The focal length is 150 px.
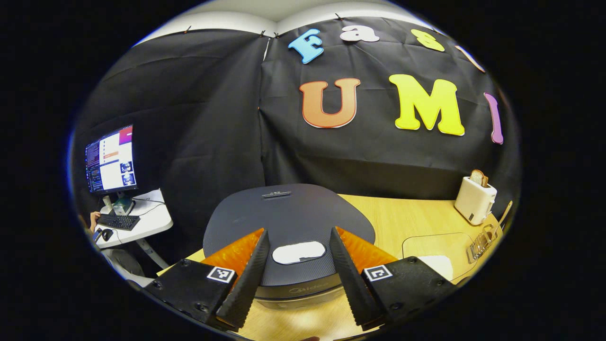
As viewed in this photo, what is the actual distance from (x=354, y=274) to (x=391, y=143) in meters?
0.594

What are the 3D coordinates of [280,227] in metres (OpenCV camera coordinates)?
(-0.027, 0.079, 0.176)

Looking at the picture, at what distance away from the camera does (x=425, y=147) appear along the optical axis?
1.441 feet

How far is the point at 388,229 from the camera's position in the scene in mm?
364

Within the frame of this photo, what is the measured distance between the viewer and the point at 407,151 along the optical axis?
49.0 centimetres

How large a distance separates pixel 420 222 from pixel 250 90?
109.1 cm

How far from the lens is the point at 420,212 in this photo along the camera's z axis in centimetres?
41.4

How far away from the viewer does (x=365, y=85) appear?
0.517m

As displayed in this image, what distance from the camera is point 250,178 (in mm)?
850

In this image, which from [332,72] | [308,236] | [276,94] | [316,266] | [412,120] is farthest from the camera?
[276,94]

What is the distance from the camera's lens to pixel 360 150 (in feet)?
1.961

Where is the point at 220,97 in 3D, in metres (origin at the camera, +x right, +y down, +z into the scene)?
(-0.451, -0.473, 0.656)

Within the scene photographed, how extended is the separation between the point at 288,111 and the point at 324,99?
20.1 centimetres

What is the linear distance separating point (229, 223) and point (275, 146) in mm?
688

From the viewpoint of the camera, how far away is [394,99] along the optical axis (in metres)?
0.464

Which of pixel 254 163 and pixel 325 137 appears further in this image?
pixel 254 163

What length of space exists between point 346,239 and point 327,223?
0.057 metres

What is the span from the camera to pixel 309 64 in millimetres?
629

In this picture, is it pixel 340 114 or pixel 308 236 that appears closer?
pixel 308 236

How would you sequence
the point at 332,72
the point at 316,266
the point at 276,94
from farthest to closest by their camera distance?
1. the point at 276,94
2. the point at 332,72
3. the point at 316,266

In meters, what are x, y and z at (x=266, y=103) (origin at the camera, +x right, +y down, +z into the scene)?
(-0.199, -0.441, 0.765)

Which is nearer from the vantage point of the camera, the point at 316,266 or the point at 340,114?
the point at 316,266
